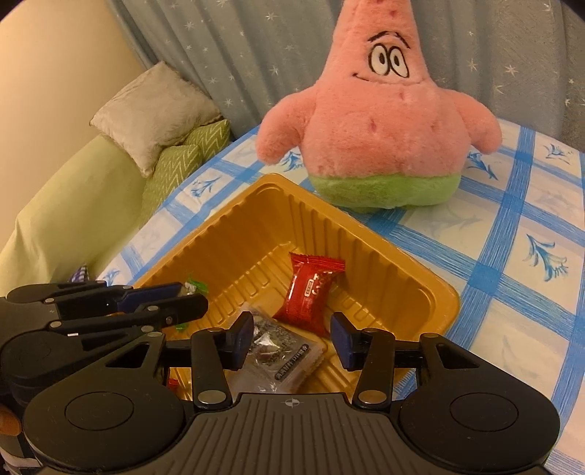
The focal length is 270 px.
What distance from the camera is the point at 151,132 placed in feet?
2.840

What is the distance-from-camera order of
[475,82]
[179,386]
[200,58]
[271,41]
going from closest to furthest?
[179,386] → [475,82] → [271,41] → [200,58]

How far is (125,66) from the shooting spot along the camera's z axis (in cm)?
96.6

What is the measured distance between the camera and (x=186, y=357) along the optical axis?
0.275 feet

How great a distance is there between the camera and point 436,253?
0.226m

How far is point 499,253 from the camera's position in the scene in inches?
7.89

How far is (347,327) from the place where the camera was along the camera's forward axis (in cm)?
11.3

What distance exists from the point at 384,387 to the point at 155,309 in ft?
0.453

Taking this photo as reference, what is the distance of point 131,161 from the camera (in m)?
0.956

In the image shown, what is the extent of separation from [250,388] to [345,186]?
0.603 feet

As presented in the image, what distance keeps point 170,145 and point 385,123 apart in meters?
0.967

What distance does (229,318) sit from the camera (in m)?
0.259

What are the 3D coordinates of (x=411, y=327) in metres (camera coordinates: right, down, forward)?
(0.081, 0.051, 0.169)

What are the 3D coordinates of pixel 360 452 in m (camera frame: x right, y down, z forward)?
(0.013, 0.038, 0.040)

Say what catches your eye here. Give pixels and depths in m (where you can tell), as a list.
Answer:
- blue-checked tablecloth (519, 263): 0.186 m
- clear dark-printed snack packet (276, 351)
- red packet (311, 292): 0.210 m
- pink starfish plush (380, 121): 0.179 m

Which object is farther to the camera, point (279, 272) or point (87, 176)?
point (87, 176)

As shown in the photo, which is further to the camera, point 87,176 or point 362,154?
point 87,176

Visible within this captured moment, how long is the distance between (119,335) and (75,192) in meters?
1.155
